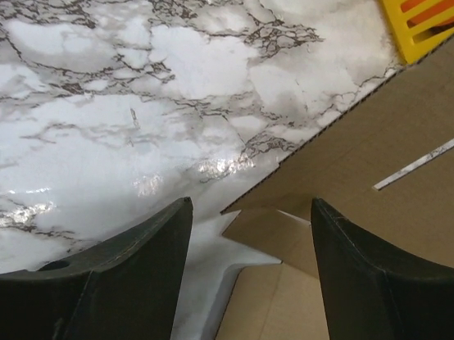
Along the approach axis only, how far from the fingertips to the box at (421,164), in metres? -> I'd say 0.010 metres.
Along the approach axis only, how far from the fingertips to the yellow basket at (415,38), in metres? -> I'd say 0.170 metres.
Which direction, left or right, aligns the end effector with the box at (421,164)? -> Right for the box at (421,164).
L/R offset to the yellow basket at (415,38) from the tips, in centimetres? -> That's 13.3 centimetres right.
